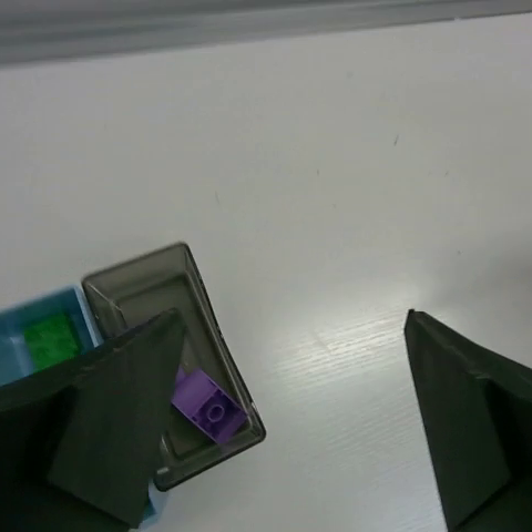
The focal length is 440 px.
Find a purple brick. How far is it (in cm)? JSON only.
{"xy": [201, 399], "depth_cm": 33.1}
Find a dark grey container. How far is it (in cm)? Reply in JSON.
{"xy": [129, 293], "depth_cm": 37.2}
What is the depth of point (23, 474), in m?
0.068
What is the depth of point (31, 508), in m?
0.071
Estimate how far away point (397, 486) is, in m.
0.378
